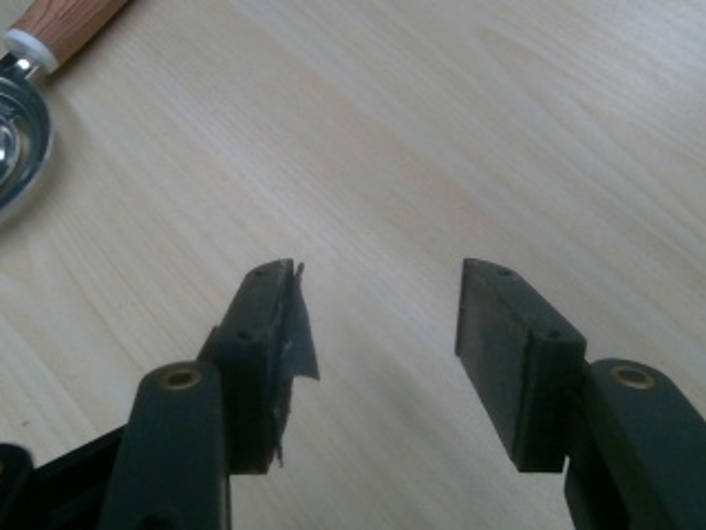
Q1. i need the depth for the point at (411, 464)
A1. 5.5 inches

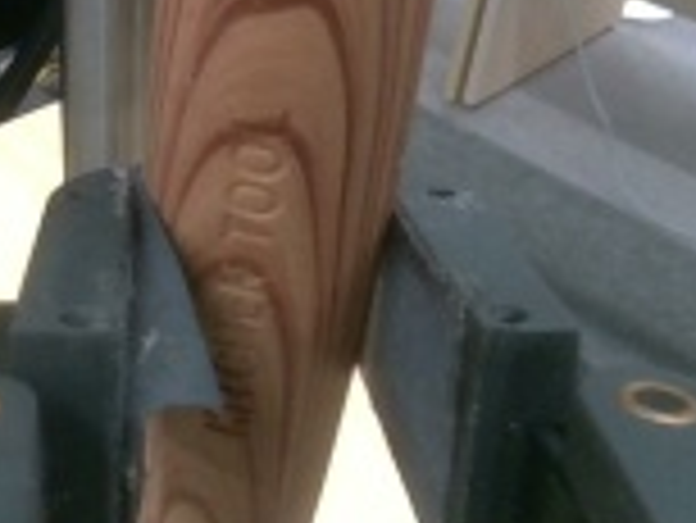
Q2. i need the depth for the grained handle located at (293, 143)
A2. 3.4 inches

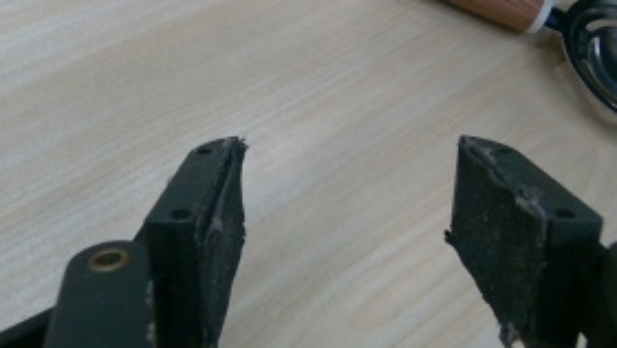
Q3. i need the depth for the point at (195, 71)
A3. 6.8 inches

